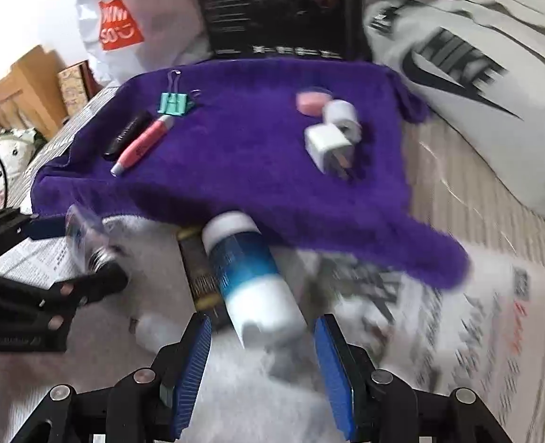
I need to know if the spot at pixel (174, 174) is closer than 30 cm to the camera.
A) No
B) Yes
B
Which is nearer to the camera, would you say: the spot at pixel (482, 410) or the spot at pixel (331, 217)?
A) the spot at pixel (331, 217)
B) the spot at pixel (482, 410)
B
Checking: how far is the spot at pixel (482, 410) from the spot at pixel (408, 278)?
A) 11.9 cm
B) 6.4 cm
A
From the camera, how far is the spot at pixel (319, 271)?
A) 4.3 cm
B) 17.8 cm
C) 8.7 cm
B
Estimate depth: the spot at pixel (165, 159).
A) 15.8 cm
B) 43.0 cm
C) 26.0 cm
D) 70.9 cm
C
distance camera the spot at pixel (472, 255)
A) 31.9 cm
B) 16.2 cm
B
